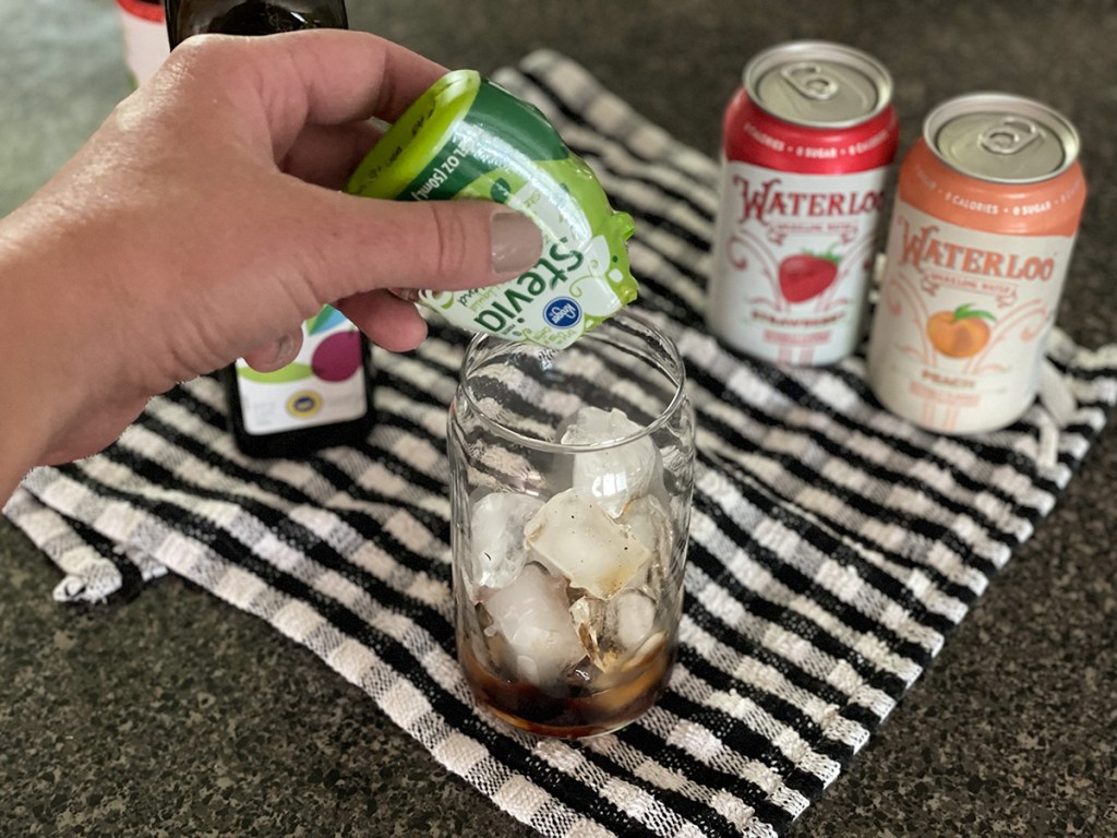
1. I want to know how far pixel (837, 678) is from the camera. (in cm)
65.1
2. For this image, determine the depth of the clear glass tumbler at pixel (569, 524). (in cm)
60.1
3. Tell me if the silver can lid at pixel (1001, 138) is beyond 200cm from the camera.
No.
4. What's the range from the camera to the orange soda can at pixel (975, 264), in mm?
694
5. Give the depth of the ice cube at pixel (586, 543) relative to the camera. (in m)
0.600
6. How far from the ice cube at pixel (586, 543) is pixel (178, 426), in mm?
209
